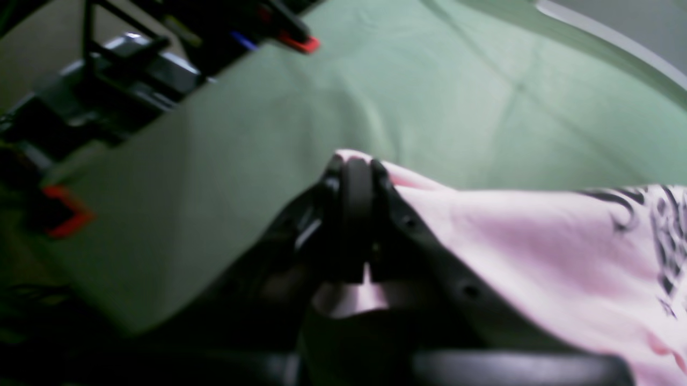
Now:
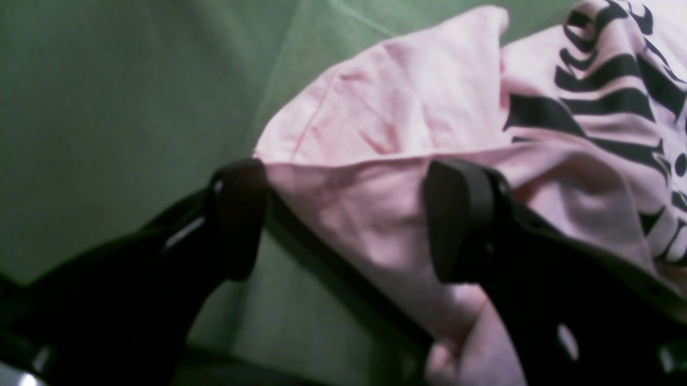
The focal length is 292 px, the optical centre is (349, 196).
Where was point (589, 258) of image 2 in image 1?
on the gripper
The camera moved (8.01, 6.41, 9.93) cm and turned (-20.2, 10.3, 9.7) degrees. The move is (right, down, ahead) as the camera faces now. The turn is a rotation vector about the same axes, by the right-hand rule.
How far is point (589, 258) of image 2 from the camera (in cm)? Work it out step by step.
Same point in image 1: it moves with the camera, so can't triangulate
Depth by eye ≈ 5.6 cm
